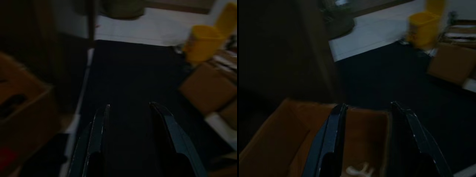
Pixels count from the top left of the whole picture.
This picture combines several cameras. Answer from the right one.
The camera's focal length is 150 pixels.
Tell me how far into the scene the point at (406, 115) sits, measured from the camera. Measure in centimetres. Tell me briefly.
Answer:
The z-distance from the camera to the point at (406, 115) is 8.3 cm.
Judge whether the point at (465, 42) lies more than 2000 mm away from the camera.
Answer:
no
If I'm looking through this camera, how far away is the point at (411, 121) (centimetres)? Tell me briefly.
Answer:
The camera sees the point at (411, 121) at a depth of 7.9 cm.
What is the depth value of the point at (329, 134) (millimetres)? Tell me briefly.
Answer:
The estimated depth of the point at (329, 134) from the camera is 75 mm.
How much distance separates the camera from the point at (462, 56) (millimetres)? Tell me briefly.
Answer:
Along the camera's viewing axis, the point at (462, 56) is 946 mm out.
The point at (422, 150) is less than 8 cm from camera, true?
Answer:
yes
